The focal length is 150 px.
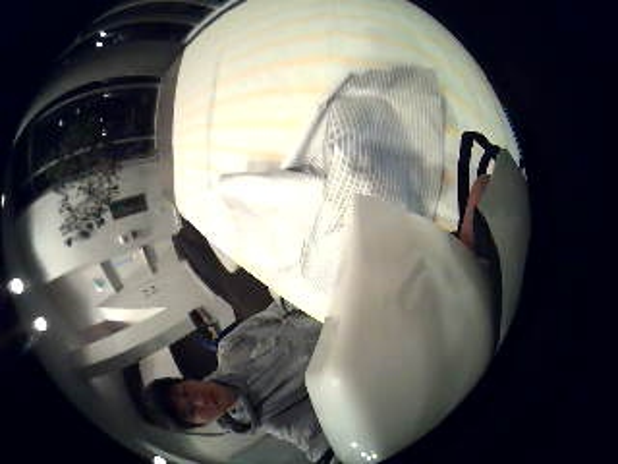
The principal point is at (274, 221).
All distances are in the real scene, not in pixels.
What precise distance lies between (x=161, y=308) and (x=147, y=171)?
2561 millimetres

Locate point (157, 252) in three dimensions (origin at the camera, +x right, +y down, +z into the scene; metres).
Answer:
(-2.537, 0.666, 2.681)

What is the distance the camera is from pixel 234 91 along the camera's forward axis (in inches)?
11.04

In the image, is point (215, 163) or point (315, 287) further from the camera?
point (215, 163)

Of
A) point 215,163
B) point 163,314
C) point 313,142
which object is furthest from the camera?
point 163,314

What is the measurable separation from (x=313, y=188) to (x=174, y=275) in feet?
12.365

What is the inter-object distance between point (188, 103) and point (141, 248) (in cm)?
322.8

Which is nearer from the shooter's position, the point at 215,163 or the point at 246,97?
the point at 246,97

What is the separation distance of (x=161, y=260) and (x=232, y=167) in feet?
11.768

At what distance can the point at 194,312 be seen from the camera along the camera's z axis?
6.986 feet

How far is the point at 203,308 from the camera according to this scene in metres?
2.386

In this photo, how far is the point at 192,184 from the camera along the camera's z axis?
0.529 m

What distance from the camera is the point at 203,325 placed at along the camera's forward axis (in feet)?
6.553

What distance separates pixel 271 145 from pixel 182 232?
3.179 metres

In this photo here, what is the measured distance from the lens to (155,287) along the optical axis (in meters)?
2.498

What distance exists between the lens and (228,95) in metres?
0.295

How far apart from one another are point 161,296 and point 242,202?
3.469 metres

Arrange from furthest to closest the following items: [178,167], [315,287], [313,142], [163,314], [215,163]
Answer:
1. [163,314]
2. [178,167]
3. [215,163]
4. [315,287]
5. [313,142]

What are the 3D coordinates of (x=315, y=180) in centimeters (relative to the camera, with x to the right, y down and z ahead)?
(5.2, -5.2, 18.2)

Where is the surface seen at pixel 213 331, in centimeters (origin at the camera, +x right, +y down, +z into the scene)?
(-102.7, 185.9, 204.3)

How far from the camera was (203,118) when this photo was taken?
1.258 ft

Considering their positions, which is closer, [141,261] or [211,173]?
[211,173]

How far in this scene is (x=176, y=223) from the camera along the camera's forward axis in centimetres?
277.9
